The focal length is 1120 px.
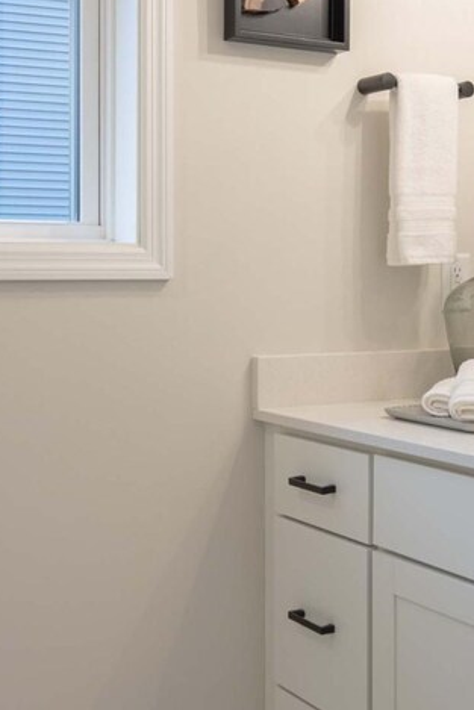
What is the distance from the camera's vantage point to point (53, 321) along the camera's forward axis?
75.0 inches

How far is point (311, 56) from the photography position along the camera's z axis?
2.10 m

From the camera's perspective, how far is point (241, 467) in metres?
2.10

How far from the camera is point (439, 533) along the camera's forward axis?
164cm

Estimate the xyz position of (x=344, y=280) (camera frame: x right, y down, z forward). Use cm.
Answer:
(21, -15, 217)

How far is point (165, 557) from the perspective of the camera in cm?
203

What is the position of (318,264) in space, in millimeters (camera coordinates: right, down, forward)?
(158, -175, 2143)

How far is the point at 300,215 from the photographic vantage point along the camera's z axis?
211cm

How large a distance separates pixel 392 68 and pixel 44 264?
0.83 metres

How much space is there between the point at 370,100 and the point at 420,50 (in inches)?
6.8

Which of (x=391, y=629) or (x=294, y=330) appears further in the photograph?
(x=294, y=330)

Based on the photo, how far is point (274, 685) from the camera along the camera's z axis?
2.11 meters

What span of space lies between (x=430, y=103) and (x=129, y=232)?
24.9 inches

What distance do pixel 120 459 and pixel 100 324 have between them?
0.78ft

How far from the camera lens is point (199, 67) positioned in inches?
78.6

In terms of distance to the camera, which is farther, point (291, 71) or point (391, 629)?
point (291, 71)

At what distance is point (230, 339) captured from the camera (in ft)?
6.77

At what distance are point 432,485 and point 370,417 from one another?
1.08ft

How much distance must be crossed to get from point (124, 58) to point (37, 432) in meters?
0.68

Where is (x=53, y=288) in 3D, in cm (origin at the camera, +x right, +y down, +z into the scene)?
(-31, -11, 190)
